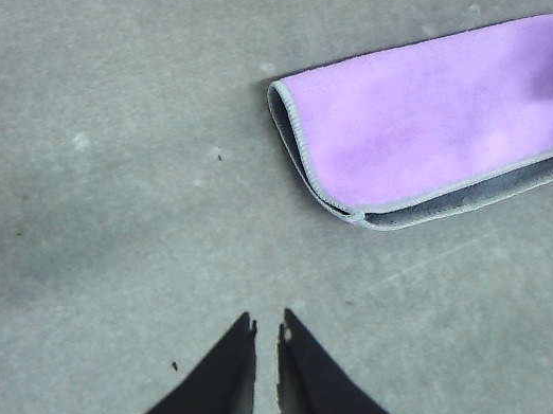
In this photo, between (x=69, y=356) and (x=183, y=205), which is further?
(x=183, y=205)

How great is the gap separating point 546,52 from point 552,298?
0.182m

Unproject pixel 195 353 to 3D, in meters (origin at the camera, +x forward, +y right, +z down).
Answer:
(0.275, -0.047, 0.084)

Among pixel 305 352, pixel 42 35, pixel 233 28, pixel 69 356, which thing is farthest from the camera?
pixel 233 28

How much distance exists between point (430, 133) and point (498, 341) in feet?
0.490

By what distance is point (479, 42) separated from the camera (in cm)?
35.0

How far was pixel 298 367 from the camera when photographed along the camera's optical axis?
3.75 inches

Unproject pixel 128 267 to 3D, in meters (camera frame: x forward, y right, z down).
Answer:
(0.273, -0.084, 0.035)

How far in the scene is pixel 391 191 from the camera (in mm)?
315

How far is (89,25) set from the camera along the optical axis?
0.956ft

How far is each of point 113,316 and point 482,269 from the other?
0.804 feet

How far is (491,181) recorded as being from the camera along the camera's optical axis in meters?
0.342

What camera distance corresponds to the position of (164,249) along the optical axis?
0.920 ft

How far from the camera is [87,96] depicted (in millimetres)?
283

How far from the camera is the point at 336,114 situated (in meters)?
0.304

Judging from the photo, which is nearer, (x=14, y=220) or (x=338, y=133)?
(x=14, y=220)

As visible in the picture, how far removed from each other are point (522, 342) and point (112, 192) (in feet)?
0.955

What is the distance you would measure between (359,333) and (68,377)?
171mm

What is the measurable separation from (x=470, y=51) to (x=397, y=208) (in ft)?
0.429

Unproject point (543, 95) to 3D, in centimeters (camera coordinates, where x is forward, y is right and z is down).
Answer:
(36.6, 19.9, -8.3)

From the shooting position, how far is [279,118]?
308 millimetres

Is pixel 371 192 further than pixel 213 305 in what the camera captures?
Yes

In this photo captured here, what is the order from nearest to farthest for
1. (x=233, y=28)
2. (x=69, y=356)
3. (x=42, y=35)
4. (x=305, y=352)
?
(x=305, y=352)
(x=69, y=356)
(x=42, y=35)
(x=233, y=28)
